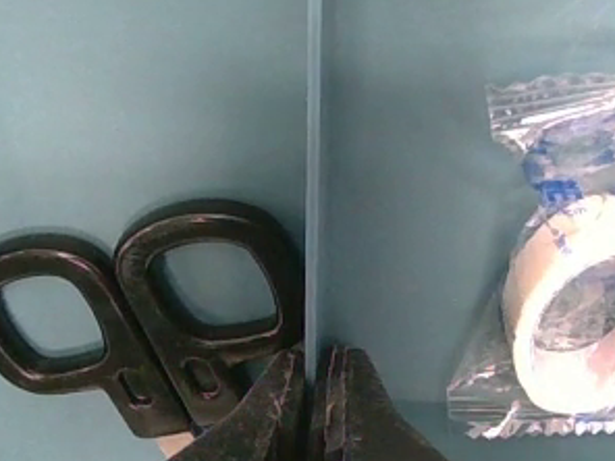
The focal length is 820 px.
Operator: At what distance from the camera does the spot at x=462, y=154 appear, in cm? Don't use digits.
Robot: Twelve centimetres
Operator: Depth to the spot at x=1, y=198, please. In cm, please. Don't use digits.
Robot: Fourteen centimetres
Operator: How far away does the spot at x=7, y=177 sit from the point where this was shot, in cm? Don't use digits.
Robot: Fourteen centimetres
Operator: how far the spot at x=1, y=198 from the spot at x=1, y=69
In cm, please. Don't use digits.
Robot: Two centimetres
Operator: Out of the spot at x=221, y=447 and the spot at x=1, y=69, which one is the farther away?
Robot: The spot at x=1, y=69
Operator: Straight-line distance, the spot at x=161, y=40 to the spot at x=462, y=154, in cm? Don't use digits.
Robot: Five centimetres
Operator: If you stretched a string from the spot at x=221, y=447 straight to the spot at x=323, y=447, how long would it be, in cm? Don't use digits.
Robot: Two centimetres
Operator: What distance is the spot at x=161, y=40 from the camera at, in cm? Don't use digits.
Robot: Twelve centimetres
